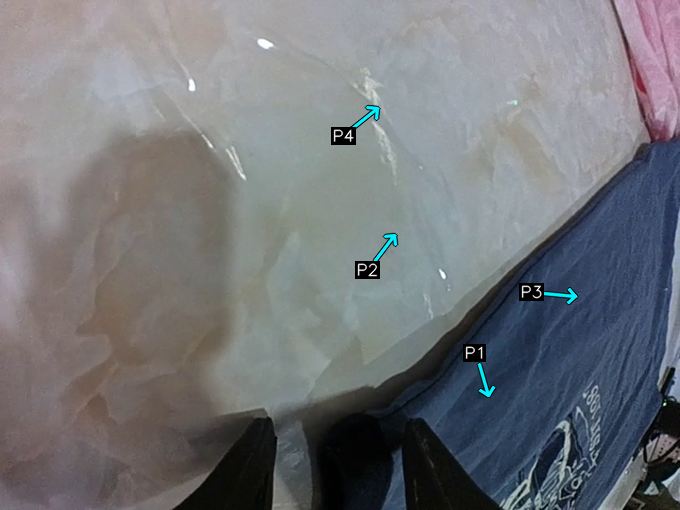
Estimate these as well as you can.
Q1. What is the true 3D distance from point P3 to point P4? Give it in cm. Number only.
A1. 14.9

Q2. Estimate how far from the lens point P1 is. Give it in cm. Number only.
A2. 13.3

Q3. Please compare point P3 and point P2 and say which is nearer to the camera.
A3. point P2

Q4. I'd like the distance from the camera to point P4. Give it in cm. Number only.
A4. 10.1

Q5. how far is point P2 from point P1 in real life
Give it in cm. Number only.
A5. 8.3

